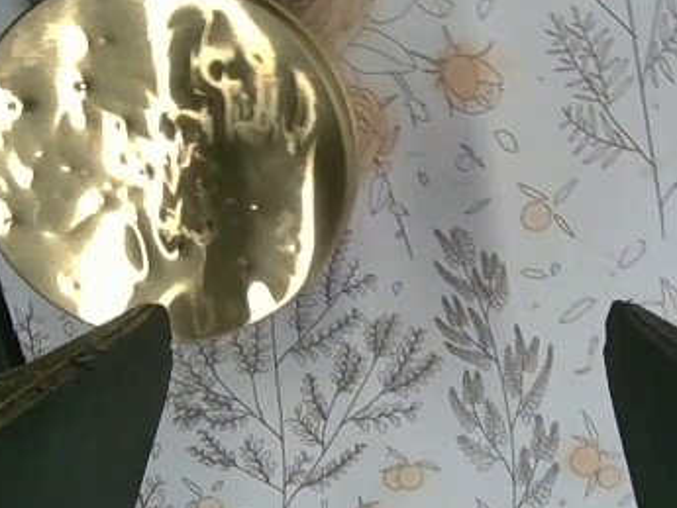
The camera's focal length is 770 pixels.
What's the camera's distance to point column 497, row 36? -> ~218 mm
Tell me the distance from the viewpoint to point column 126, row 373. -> ~128 mm
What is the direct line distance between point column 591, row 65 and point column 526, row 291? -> ~72 mm
